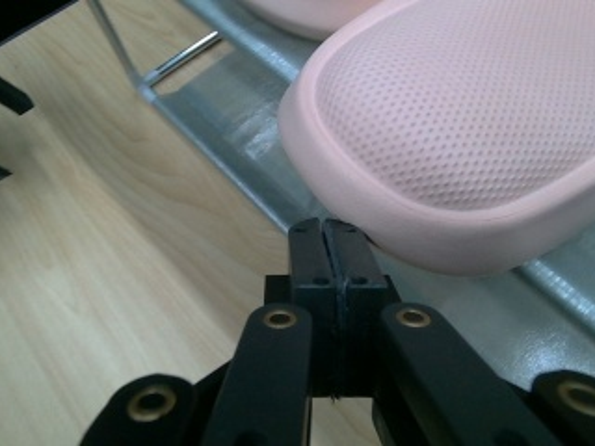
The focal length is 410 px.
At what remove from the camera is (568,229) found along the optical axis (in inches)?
4.48

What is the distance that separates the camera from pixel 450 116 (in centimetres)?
10.9

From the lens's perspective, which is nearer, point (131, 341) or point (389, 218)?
point (389, 218)

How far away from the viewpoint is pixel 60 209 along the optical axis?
0.351 meters

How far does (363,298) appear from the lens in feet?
0.254

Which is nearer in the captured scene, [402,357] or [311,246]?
[402,357]

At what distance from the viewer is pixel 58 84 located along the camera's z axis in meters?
0.411

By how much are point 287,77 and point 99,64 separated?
356 millimetres

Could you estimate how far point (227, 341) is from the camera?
29.9 centimetres

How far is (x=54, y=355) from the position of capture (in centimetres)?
30.0

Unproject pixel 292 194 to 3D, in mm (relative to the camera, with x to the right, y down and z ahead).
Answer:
(-4, -24, 345)

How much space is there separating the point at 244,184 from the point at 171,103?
12.1 centimetres

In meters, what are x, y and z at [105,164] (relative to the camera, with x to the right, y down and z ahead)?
(-0.177, -0.054, 0.367)

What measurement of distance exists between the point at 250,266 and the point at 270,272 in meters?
0.017

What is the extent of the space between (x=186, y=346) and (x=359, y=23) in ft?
0.815

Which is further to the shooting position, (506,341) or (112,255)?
(112,255)

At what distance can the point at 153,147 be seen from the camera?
372 mm

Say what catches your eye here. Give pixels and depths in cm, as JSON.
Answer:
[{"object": "slipper", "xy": [499, 121], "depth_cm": 10.7}]
